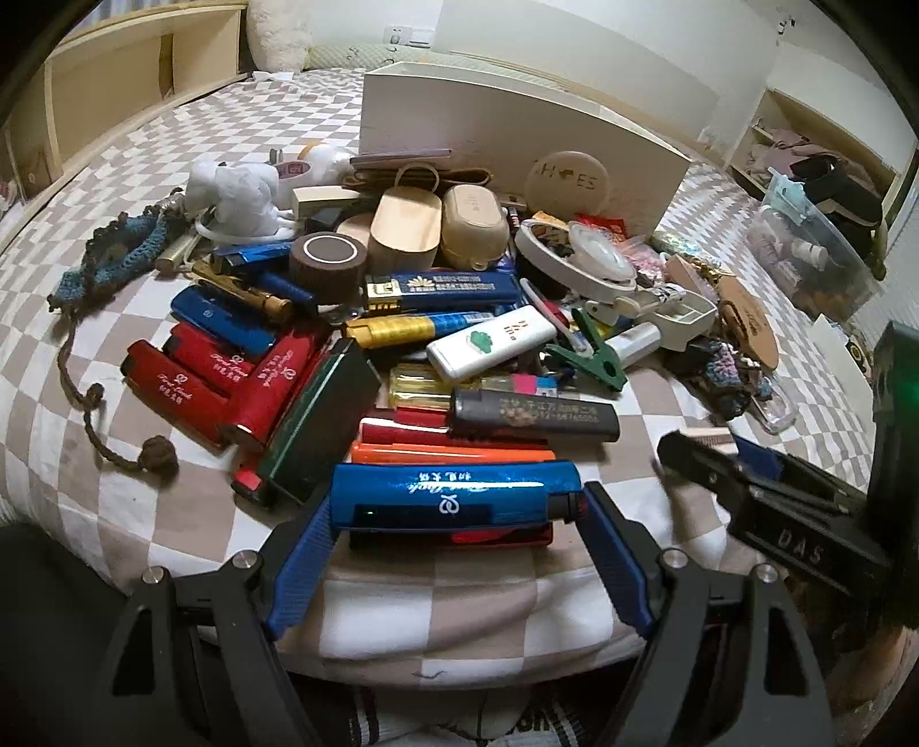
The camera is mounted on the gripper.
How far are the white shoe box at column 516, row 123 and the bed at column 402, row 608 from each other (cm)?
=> 32.4 cm
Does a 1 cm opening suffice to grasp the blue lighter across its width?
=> no
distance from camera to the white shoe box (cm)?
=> 22.1 cm
